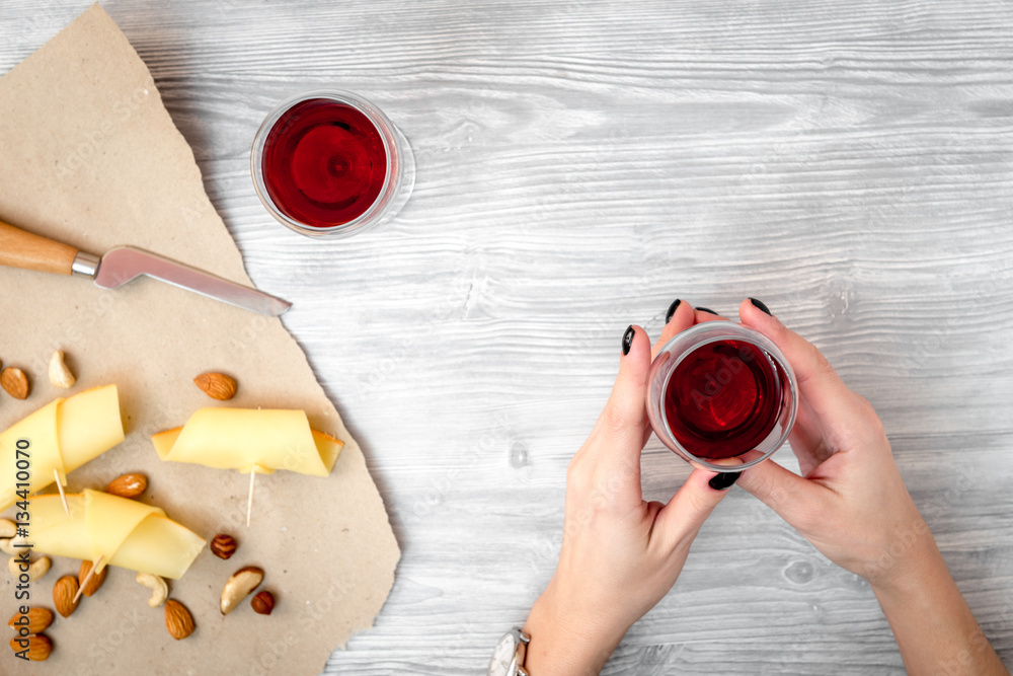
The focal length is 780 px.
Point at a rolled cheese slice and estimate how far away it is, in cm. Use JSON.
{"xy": [250, 441], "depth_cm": 39.3}
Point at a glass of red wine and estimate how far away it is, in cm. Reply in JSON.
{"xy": [331, 165], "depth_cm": 37.7}
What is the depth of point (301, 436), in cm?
39.3
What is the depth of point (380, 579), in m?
0.409
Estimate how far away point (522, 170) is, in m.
0.410
